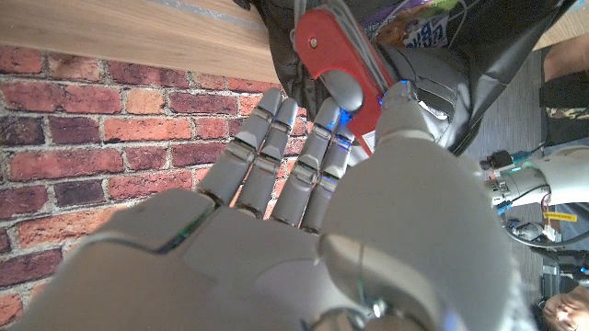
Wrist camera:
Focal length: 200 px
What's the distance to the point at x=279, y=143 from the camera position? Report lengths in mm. 125 mm
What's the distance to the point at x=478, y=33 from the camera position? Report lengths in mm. 334 mm
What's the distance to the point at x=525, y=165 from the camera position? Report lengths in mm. 350 mm
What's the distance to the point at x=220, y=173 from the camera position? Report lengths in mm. 97 mm
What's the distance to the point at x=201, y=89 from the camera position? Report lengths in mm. 614 mm
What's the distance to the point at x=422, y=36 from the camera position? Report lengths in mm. 357 mm
